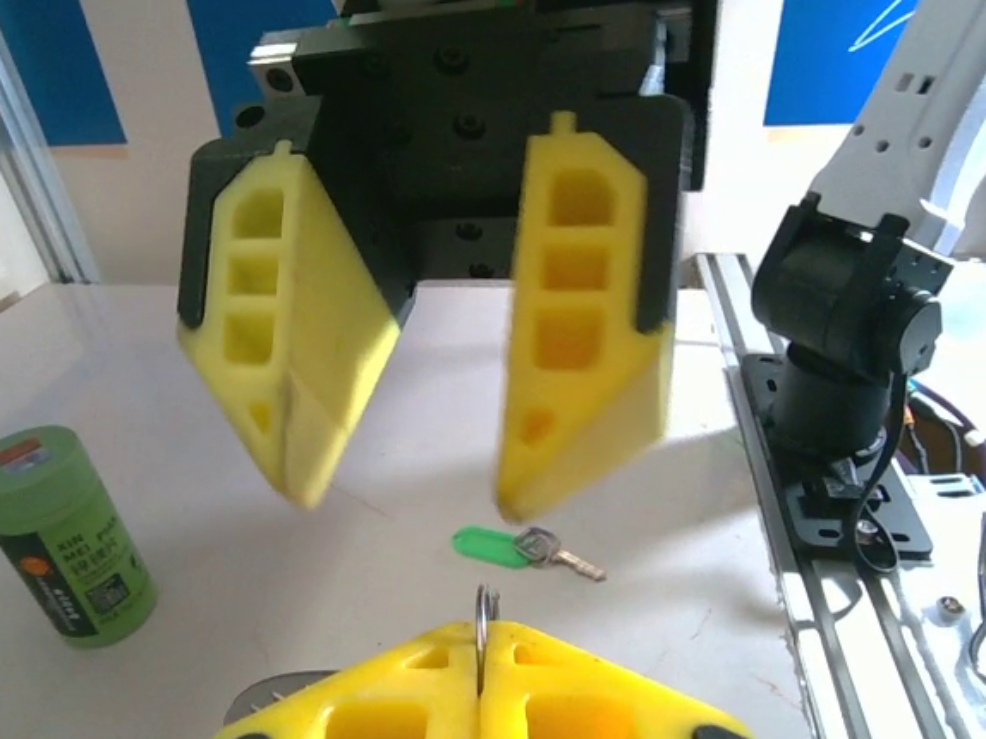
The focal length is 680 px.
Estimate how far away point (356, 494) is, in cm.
42.6
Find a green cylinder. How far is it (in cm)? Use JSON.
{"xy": [33, 487], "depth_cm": 29.0}
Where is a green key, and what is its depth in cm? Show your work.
Position in the image: (476, 542)
Edge pixels: (454, 536), (521, 553)
Span in the image = √((521 − 454)² + (553 − 536)²) = 69 px
True span ≈ 4.0 cm
Depth = focal length × true span ÷ span in the image = 680 × 4.0 ÷ 69 = 39.4 cm
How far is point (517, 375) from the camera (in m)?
0.106
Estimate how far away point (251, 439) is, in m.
0.118
